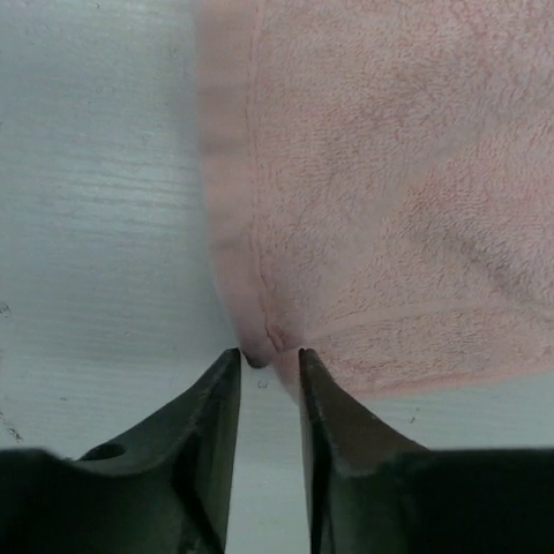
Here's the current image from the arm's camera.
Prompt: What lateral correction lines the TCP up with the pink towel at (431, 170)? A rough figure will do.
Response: 5 cm to the right.

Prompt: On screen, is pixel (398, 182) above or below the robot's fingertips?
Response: Above.

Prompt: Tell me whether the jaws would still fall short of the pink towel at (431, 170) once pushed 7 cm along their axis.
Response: No.

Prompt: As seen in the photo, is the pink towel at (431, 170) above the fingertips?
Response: Yes.

